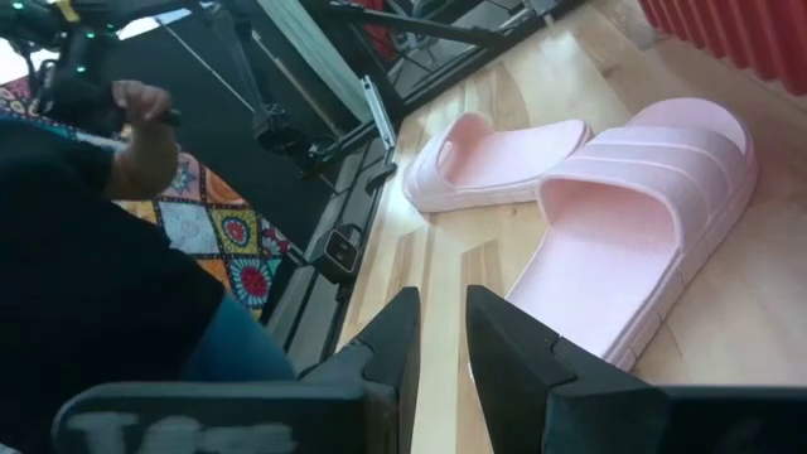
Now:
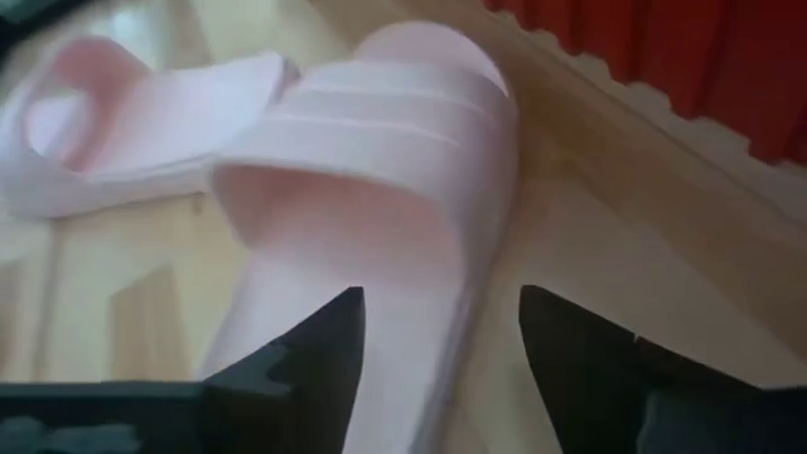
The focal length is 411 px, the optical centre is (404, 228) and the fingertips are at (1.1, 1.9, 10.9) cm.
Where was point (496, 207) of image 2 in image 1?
[712, 211]
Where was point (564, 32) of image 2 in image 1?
out of view
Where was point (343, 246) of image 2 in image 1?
[607, 229]
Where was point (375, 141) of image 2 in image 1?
[636, 170]
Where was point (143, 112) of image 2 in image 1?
[487, 155]
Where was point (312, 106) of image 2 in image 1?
[601, 151]
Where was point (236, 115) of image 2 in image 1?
[548, 157]
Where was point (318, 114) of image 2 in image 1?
[604, 155]
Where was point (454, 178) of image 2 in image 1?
[680, 189]
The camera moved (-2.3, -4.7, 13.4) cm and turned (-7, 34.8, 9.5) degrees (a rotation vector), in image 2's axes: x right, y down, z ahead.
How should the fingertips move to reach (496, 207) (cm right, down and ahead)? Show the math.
Same point in image 1: (712, 211)
Lens distortion: small
Corrected for the turn = (712, 211) rotated by (7, -34.8, -9.5) degrees = (412, 145)
Parallax in x = 412 − 496 = -84 px
Pixels from centre = 412 − 404 = 8 px
Depth = (focal length × move right − pixels from centre × move ahead) ÷ parallax = (411 × (-2.3) − 8 × 13.4) ÷ (-84) = (-945.3 − 107.2) ÷ (-84) = -1052.5 ÷ (-84) = 12.5 cm
Right of the camera = (x − centre x) × depth ÷ focal length = (496 − 404) × 12.5 ÷ 411 = 2.8 cm
Down from the camera = (y − centre y) × depth ÷ focal length = (207 − 228) × 12.5 ÷ 411 = -0.6 cm
From the fingertips = (right, down, depth) − fingertips = (2.8, -0.6, 12.5) − (1.1, 1.9, 10.9) = (1.7, -2.5, 1.6) cm
Is that point where the fingertips would close? no
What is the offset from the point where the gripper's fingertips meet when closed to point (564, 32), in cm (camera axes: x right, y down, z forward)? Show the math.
Same point in image 1: out of view, so can't triangulate
Depth by eye ≈ 19.6 cm
Right of the camera ≈ 7.7 cm
Down from the camera ≈ -9.5 cm
From the fingertips = (right, down, depth) − fingertips = (7.7, -9.5, 19.6) − (1.1, 1.9, 10.9) = (6.6, -11.4, 8.7) cm
Is that point where the fingertips would close? no
